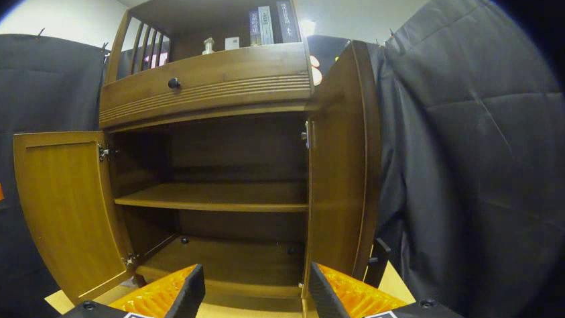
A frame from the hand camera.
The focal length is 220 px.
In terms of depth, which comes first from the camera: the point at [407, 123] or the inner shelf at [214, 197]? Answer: inner shelf at [214, 197]
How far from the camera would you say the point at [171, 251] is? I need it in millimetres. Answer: 680
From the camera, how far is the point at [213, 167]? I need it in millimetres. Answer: 780
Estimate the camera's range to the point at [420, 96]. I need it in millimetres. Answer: 948
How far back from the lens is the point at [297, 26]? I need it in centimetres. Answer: 47.1
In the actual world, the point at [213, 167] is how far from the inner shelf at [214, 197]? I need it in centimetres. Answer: 27.5
